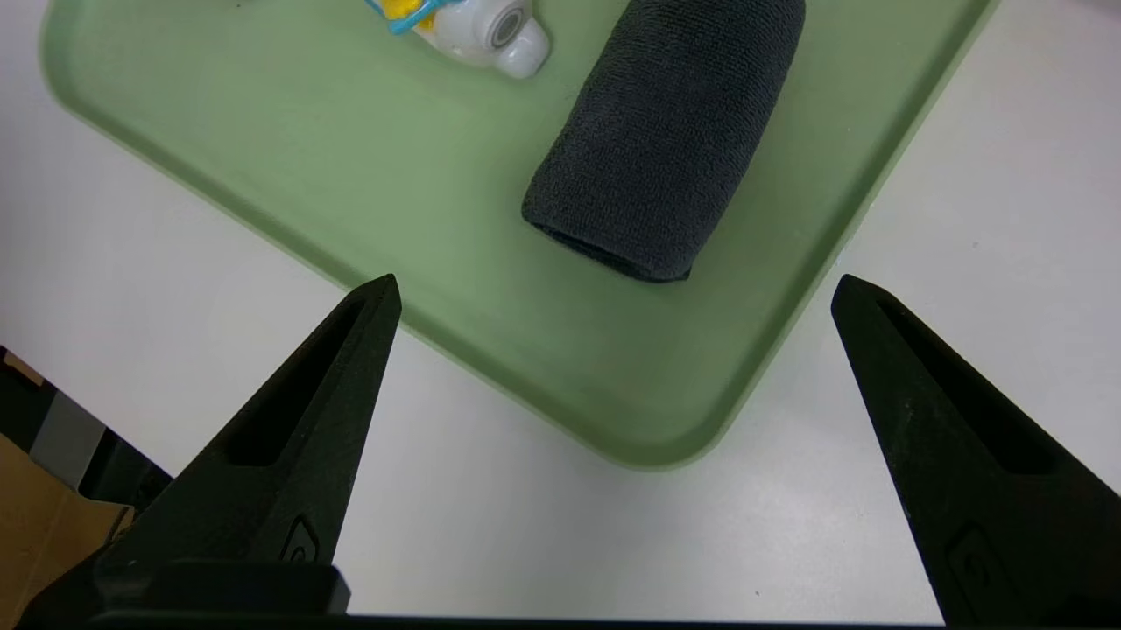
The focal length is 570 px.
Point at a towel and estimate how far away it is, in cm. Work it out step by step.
Position in the image: (665, 131)
Edge pixels: (590, 72), (751, 159)
Size in the image = sqrt((751 - 590)**2 + (159 - 72)**2) = 183 px
Real size ~ 6.2 cm
Depth = focal length * real size / size in the image = 570 * 6.2 / 183 = 19.3 cm
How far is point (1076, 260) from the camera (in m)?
0.201
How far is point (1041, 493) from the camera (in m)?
0.068
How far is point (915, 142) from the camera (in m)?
0.211
